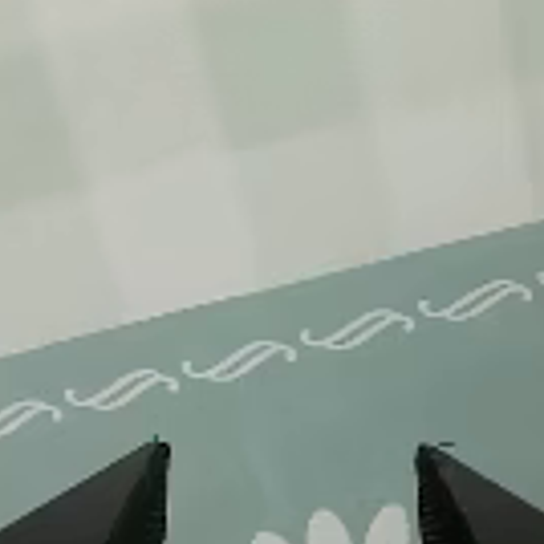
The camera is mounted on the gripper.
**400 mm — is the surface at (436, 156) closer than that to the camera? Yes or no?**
yes

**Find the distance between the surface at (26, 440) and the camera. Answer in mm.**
279

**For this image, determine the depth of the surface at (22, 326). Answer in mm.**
270

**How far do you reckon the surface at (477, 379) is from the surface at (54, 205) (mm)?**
128

